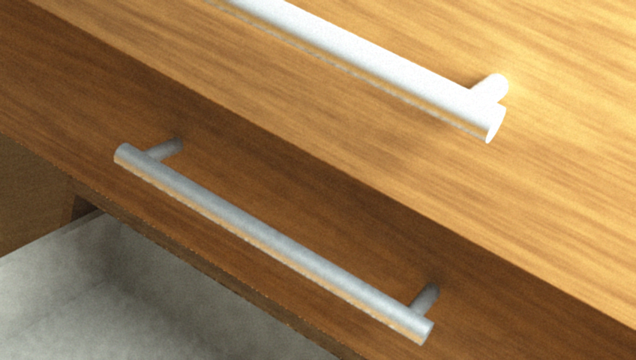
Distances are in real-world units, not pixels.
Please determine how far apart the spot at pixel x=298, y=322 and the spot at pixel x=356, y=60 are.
Approx. 371 mm.
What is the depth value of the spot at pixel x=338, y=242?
Approx. 381 mm.
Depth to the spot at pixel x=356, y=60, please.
Approx. 237 mm.
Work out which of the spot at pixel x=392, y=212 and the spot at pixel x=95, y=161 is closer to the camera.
The spot at pixel x=392, y=212.
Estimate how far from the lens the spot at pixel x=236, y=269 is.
Approx. 417 mm.
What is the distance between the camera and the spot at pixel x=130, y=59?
Approx. 406 mm.
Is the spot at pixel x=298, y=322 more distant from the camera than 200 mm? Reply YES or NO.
YES.
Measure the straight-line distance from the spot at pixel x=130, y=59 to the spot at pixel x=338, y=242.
Approx. 139 mm.
